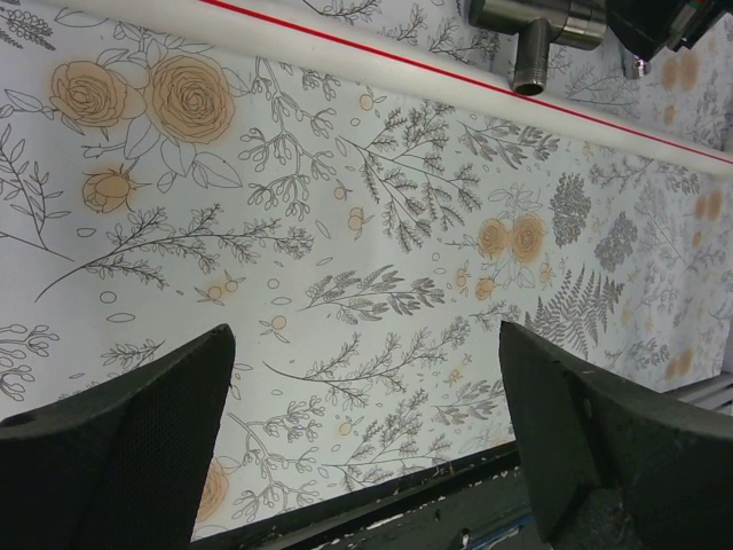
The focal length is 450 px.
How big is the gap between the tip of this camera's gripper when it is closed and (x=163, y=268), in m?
0.120

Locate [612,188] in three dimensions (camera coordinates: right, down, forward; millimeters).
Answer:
(222, -82, 414)

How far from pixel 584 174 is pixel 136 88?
345 millimetres

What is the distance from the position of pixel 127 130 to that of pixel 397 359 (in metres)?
0.205

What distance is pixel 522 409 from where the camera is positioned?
12.5cm

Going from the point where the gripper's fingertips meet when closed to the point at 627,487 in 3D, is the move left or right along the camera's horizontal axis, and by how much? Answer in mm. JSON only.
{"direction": "right", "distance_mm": 45}

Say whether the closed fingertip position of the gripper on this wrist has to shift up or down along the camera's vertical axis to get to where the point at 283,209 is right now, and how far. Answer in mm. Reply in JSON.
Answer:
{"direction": "up", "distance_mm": 56}

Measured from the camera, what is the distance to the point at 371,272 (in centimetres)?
28.0

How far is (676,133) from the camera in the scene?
46.4 centimetres

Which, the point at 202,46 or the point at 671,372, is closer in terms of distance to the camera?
the point at 202,46

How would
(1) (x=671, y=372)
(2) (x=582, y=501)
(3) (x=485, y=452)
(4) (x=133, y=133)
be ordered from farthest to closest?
(1) (x=671, y=372)
(3) (x=485, y=452)
(4) (x=133, y=133)
(2) (x=582, y=501)

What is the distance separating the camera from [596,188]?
40.0cm

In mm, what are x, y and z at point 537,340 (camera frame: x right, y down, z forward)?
(47, 19, 128)

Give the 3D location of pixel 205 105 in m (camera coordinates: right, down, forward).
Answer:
(-0.079, -0.080, 0.211)

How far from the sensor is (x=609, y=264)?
43.4 cm

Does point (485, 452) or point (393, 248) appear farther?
point (485, 452)

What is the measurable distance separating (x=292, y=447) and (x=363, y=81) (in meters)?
0.218

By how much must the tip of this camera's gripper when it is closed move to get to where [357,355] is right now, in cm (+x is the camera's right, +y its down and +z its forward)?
(-0.8, 3.1, 13.6)

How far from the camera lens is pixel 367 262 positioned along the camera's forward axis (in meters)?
0.277

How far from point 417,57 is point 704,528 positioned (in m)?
0.240

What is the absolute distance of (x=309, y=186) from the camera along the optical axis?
24.7cm

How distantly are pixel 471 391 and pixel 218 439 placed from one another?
19.5 centimetres

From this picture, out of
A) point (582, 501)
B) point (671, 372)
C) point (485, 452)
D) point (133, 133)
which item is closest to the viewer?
point (582, 501)

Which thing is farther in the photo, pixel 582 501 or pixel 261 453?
pixel 261 453

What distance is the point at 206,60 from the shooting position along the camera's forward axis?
20.8 centimetres

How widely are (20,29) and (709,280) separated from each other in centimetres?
71.1

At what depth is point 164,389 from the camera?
0.323 feet
